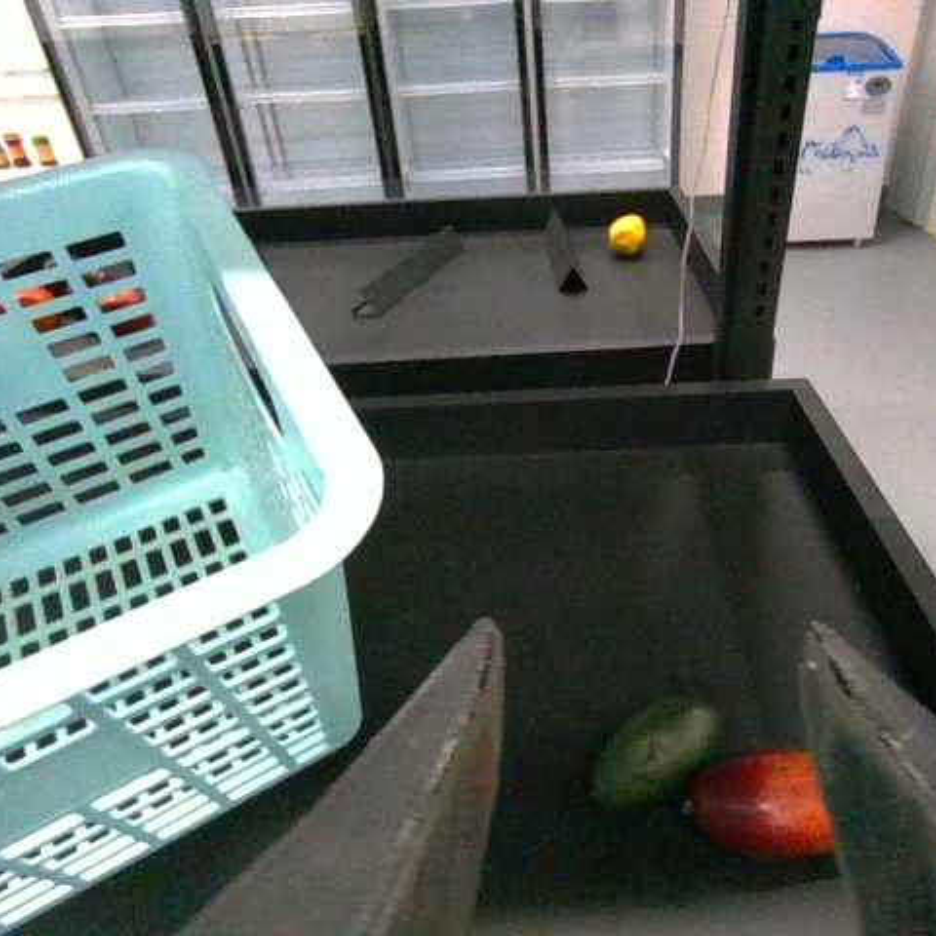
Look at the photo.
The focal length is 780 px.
Operator: How far above or below the gripper's pointing line does the dark red elongated fruit near (755, 804) sit in the in-hand camera?
Robot: Down by 33.1 centimetres.
Operator: how much further forward from fingertips to the dark red elongated fruit near (755, 804)
Robot: 22.6 centimetres.
Operator: Relative to where the hand is now, is the dark red elongated fruit near (755, 804) left or right?
Robot: Right.
Operator: What vertical correction in the tool frame aligns the tool tip with the dark green fruit near (669, 740)?
Robot: Down by 33.2 centimetres.
Operator: how much further does the gripper need to advance to be level with the dark green fruit near (669, 740)
Robot: 27.7 centimetres.
Operator: Which way must you shift to be aligned with the dark green fruit near (669, 740): left or right?
Robot: Right.
